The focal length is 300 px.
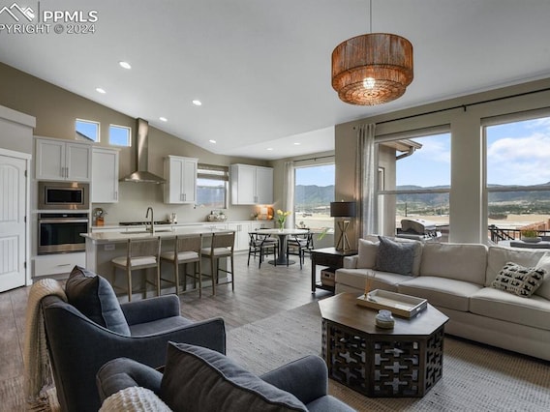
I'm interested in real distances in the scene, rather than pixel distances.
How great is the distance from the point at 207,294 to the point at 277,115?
3244 millimetres

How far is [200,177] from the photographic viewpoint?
8.16 m

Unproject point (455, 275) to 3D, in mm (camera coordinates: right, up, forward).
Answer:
(2127, -814, 3490)

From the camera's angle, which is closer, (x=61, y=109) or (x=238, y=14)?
(x=238, y=14)

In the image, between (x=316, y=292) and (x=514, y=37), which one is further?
(x=316, y=292)

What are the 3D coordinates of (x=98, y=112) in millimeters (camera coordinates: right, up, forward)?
(-3654, 1940, 6455)

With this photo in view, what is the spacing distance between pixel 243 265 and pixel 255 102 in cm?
347

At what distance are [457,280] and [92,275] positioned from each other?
357 cm

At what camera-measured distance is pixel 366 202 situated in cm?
491

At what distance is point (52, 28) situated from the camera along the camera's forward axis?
4.25 meters

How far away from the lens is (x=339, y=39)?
3341 millimetres

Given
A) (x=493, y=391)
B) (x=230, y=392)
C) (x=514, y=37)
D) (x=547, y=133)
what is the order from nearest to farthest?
(x=230, y=392) → (x=493, y=391) → (x=514, y=37) → (x=547, y=133)

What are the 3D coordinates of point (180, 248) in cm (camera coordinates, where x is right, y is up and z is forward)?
(-128, -58, 421)

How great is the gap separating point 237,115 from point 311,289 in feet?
11.3

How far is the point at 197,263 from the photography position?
4723 millimetres

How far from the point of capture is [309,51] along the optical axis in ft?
12.0

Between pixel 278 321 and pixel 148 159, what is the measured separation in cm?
531

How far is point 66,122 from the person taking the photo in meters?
6.06

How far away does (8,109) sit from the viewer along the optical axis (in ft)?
15.7

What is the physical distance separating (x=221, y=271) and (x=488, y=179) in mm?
4133

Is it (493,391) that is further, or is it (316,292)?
(316,292)

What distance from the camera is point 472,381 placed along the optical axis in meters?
2.27

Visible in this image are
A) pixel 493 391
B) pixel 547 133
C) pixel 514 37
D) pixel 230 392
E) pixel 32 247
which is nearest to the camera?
pixel 230 392
